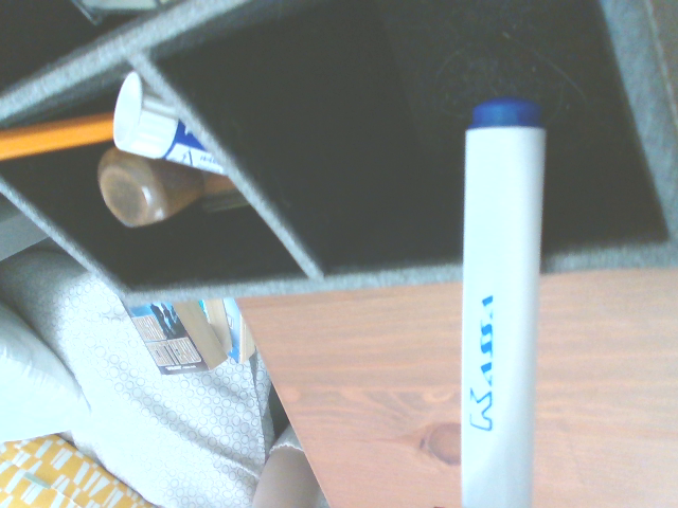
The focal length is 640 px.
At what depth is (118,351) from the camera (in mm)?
926

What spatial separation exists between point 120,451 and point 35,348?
28.6cm

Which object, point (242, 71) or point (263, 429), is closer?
point (242, 71)

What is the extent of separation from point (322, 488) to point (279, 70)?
0.806 ft

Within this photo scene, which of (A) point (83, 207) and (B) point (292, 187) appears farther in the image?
(A) point (83, 207)

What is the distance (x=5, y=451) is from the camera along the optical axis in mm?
1319

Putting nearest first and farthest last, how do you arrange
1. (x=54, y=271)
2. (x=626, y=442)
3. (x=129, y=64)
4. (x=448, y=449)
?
(x=129, y=64)
(x=626, y=442)
(x=448, y=449)
(x=54, y=271)

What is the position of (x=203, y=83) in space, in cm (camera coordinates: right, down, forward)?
(-3.3, -4.1, 15.8)

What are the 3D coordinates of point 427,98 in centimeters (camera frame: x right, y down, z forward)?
(2.9, -4.9, 21.2)

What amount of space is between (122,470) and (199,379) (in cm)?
40.3

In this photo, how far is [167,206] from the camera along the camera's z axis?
0.196 m

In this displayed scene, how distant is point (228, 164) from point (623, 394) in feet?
0.516

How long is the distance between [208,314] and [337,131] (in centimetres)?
59.3

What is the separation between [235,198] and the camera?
0.224m

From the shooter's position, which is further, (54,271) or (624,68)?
(54,271)

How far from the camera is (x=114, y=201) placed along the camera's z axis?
199 millimetres

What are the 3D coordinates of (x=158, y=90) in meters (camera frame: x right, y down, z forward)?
(-0.043, -0.037, 0.152)

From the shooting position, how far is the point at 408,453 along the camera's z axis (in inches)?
11.70

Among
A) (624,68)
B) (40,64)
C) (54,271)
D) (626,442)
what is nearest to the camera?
(624,68)

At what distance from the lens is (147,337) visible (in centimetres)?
77.2

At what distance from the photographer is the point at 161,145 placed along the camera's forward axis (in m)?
0.184

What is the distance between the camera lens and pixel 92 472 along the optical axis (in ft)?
4.544

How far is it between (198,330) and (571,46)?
62.1 centimetres
